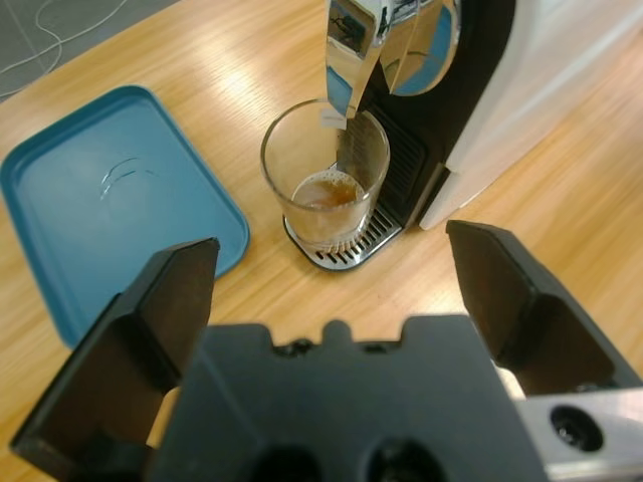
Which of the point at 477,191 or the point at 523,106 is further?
the point at 477,191

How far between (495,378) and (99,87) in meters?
0.439

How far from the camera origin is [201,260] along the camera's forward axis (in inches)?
4.13

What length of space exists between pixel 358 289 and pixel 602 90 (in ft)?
1.146

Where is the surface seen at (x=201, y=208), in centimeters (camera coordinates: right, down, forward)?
(-11.6, -4.7, 27.2)

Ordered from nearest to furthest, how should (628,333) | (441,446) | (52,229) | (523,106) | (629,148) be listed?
1. (441,446)
2. (523,106)
3. (628,333)
4. (52,229)
5. (629,148)

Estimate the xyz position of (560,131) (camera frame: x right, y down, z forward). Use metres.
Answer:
(0.233, -0.130, 0.297)

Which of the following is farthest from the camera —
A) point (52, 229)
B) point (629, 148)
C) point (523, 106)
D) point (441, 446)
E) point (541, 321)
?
point (629, 148)

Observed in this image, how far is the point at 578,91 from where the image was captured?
21.0 centimetres

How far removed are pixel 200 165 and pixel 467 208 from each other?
25.1cm

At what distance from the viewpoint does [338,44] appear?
0.117m

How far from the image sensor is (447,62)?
10.6 cm

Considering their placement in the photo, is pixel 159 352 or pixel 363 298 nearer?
pixel 159 352

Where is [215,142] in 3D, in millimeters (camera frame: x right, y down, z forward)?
(-113, -118, 297)

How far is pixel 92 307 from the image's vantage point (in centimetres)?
24.5

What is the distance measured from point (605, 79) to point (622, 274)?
23.0cm

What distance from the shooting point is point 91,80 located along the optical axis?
323 mm

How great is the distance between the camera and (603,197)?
0.274 meters

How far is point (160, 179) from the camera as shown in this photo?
281 millimetres

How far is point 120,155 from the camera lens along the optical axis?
0.950 ft

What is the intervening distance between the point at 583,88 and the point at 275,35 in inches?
12.18

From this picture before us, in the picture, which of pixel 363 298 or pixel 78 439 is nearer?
pixel 78 439

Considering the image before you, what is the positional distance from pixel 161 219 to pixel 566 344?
0.293m
